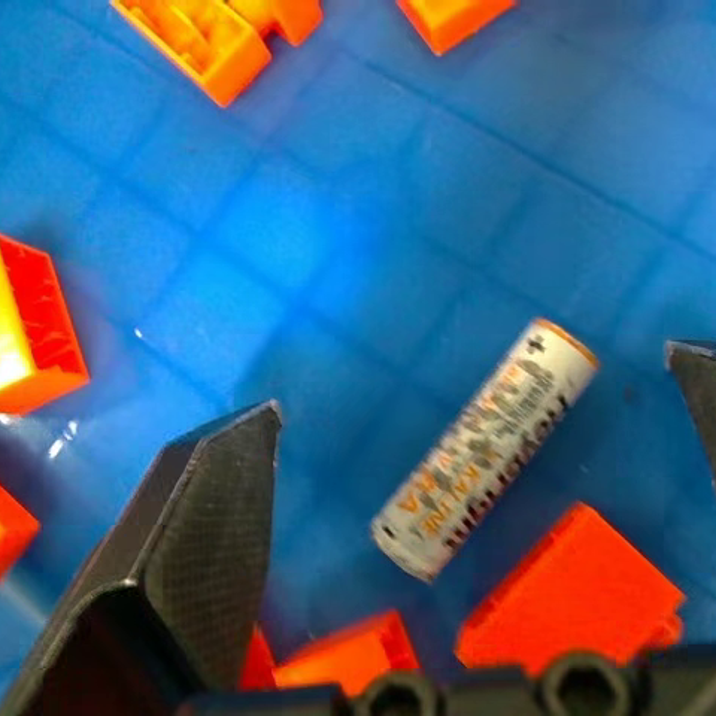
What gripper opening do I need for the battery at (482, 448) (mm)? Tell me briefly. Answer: A grasp on the battery at (482, 448) requires a jaw opening of about 14 millimeters.
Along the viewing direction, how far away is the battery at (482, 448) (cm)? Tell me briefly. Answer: The battery at (482, 448) lies at roughly 10.3 centimeters from the camera.
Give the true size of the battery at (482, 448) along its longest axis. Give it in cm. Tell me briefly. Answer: From one end to the other, the battery at (482, 448) is roughly 5.0 centimeters.
